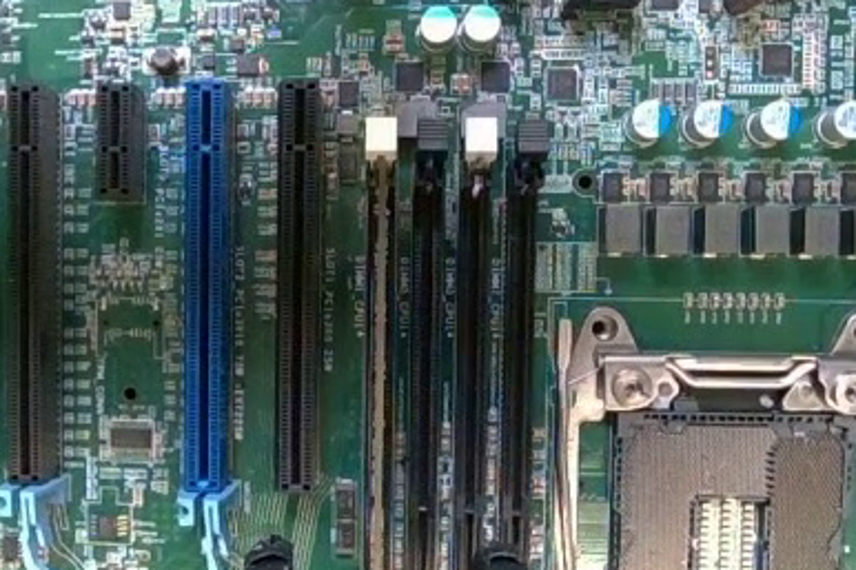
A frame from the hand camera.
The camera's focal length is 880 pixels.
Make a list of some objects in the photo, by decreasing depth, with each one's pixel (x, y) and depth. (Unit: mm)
1. white plastic connector: [380, 136], 178 mm
2. white plastic connector: [480, 131], 176 mm

